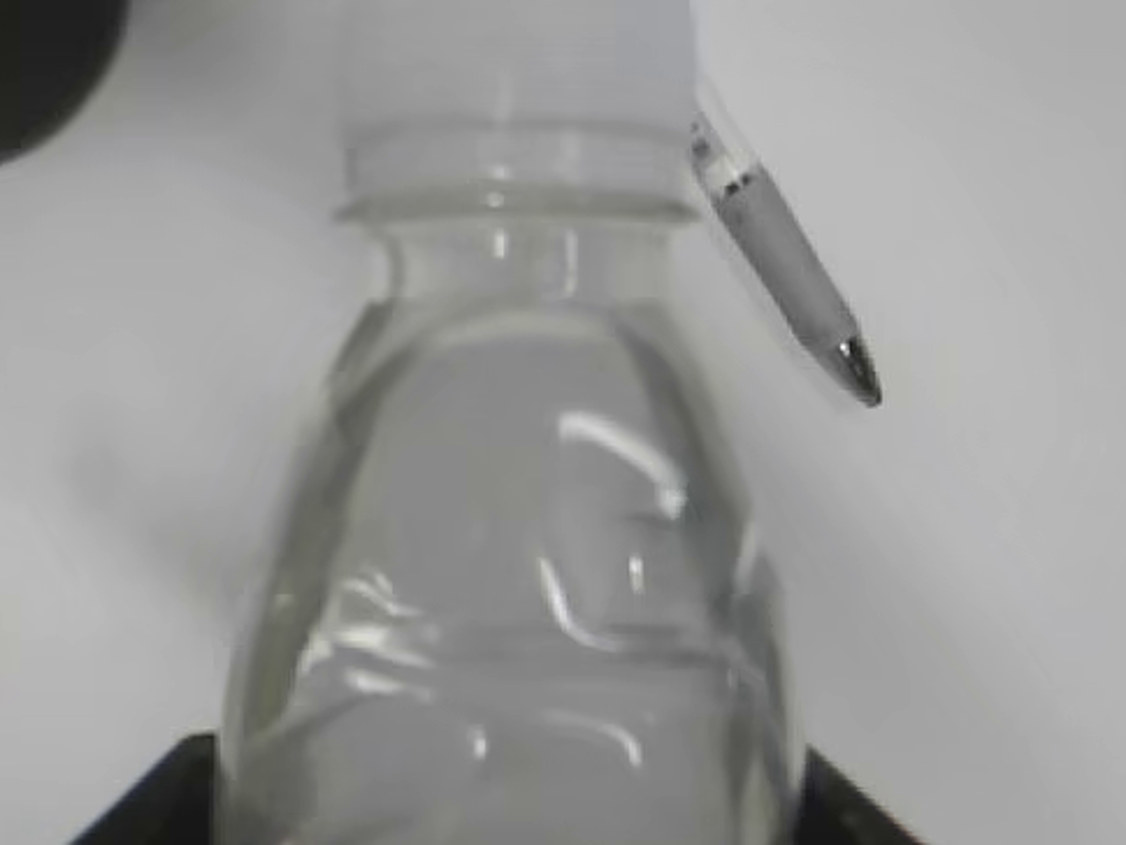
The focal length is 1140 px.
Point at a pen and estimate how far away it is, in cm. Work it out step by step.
Location: (741, 191)
Endpoints: (696, 121), (879, 404)
Size in the image = √((879 − 696)² + (404 − 121)²) = 337 px
Physical size ≈ 6.9 cm
Distance = focal length × physical size ÷ size in the image = 1140 × 6.9 ÷ 337 = 23.3 cm
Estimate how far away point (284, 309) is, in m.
0.225
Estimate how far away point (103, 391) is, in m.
0.223
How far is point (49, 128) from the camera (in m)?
0.212
